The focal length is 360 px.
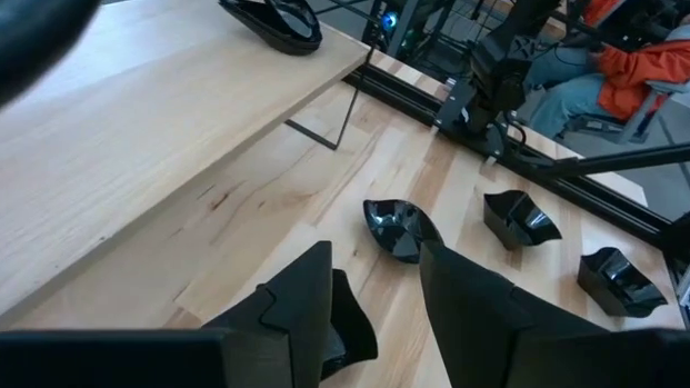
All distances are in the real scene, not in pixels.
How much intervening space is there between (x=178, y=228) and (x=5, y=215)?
190mm

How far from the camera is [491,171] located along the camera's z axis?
0.59 metres

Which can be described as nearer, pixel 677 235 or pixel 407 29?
pixel 677 235

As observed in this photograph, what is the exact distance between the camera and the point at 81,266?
0.17m

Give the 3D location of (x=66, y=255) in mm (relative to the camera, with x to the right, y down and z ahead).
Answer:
(-126, 28, 161)

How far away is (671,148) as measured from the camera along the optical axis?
0.50m

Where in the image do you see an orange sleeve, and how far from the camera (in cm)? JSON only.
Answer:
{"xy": [643, 66], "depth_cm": 158.0}

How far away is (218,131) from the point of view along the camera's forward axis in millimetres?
246

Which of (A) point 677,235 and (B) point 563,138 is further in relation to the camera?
(B) point 563,138

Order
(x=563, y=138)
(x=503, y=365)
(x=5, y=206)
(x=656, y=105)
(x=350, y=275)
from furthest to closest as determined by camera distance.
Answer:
(x=563, y=138) > (x=656, y=105) > (x=350, y=275) > (x=5, y=206) > (x=503, y=365)

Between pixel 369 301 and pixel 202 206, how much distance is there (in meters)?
0.20

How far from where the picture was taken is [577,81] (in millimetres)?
1766

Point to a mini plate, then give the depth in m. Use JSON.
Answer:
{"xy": [401, 229], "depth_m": 0.405}

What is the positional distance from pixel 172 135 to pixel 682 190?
11.834 feet

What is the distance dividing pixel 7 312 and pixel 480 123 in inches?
23.45

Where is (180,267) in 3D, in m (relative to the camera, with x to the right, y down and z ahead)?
(-0.150, 0.067, 0.327)

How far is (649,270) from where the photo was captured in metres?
0.53

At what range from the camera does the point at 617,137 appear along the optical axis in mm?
1862

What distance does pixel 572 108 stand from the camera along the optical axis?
179.9 cm
